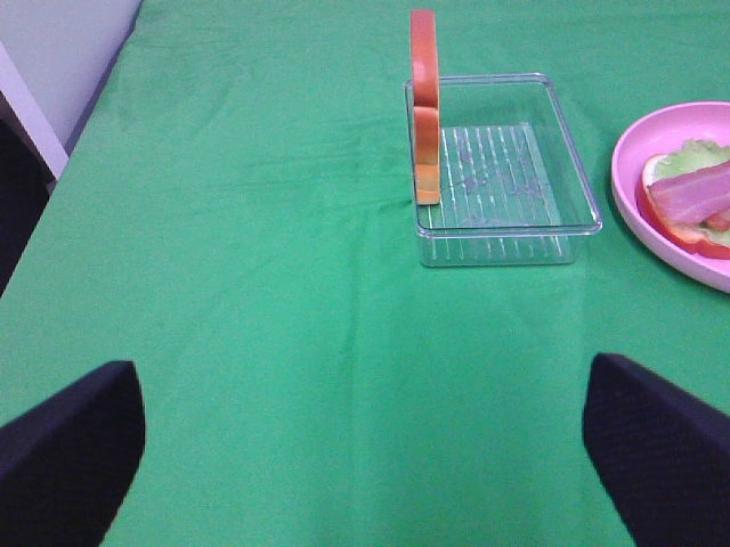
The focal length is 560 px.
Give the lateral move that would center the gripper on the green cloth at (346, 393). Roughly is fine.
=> left by 8 mm
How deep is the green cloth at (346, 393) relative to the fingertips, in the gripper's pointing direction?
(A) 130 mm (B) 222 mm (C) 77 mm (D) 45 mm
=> B
